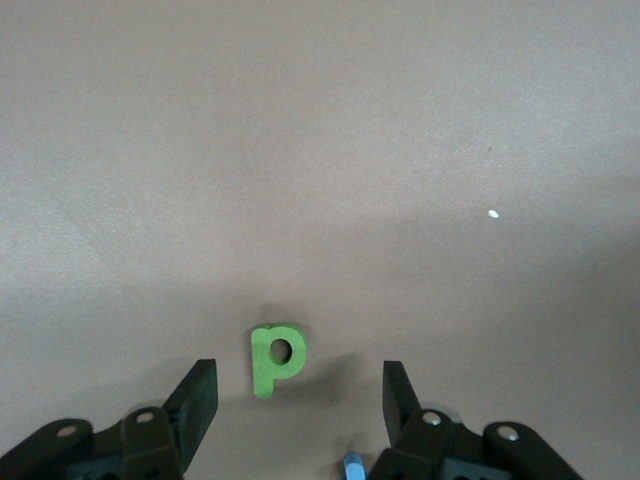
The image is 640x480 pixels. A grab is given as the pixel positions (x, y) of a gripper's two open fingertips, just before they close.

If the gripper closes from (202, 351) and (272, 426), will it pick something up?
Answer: No

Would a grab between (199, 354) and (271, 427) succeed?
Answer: No

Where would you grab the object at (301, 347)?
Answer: [[231, 361], [328, 359]]

